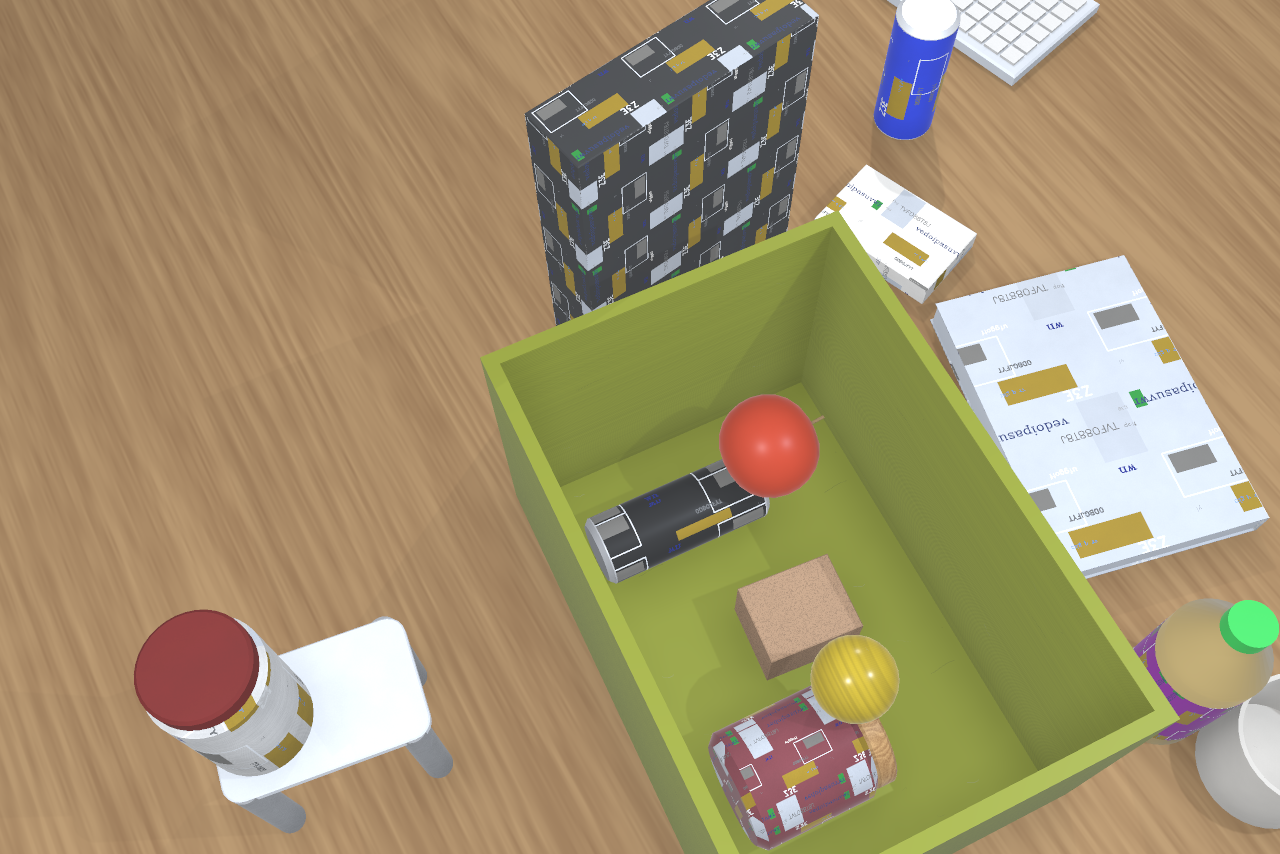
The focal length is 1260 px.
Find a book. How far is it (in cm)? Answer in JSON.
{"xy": [1097, 415], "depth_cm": 99.0}
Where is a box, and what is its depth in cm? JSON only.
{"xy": [795, 615], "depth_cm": 89.5}
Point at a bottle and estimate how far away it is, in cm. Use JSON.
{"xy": [1209, 660], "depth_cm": 78.2}
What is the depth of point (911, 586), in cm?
95.3
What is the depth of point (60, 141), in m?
1.164
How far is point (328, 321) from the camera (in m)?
1.072
